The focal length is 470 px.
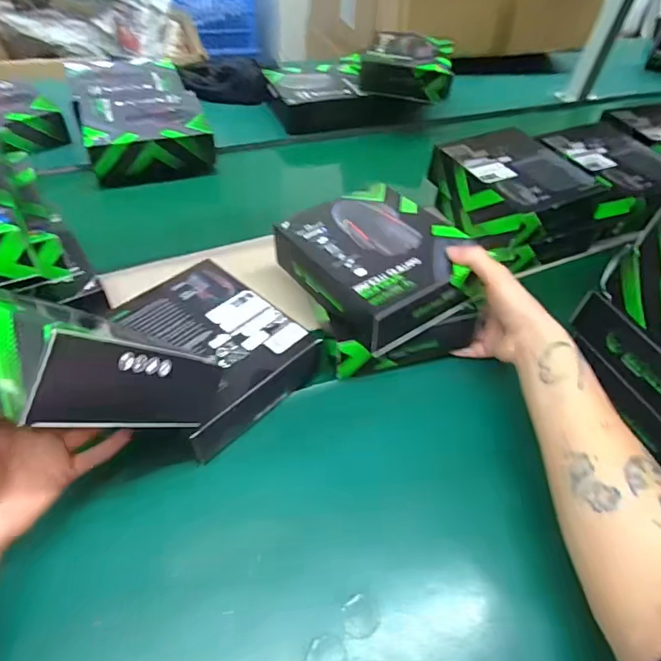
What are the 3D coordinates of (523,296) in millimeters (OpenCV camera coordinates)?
(180, -31, 439)

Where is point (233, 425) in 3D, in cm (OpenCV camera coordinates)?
(-8.9, 8.7, 43.4)

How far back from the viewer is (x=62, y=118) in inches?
28.90

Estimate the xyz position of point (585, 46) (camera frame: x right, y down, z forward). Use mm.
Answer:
(522, -582, 963)

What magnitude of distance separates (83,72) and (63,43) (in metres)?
0.723

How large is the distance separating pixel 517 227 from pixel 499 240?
0.100 feet

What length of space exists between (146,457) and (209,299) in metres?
0.175

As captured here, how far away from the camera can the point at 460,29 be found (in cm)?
102.1

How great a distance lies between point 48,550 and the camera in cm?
35.6

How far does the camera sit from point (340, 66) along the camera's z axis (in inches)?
35.44

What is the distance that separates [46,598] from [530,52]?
127.0cm

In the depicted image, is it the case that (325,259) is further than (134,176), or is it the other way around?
(134,176)

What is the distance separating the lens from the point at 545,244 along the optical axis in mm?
629

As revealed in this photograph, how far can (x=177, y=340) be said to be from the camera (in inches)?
18.06

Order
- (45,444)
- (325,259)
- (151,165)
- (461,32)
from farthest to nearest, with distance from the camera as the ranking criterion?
(461,32), (151,165), (325,259), (45,444)

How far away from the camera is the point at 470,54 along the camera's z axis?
3.452 feet

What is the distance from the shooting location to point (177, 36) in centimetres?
138.2

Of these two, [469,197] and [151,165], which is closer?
[469,197]

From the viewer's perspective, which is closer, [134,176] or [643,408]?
[643,408]

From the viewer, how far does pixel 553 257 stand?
0.660 meters

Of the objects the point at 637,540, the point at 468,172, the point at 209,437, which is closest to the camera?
the point at 637,540

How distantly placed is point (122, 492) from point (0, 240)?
0.239 metres

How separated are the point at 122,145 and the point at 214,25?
1.184 meters
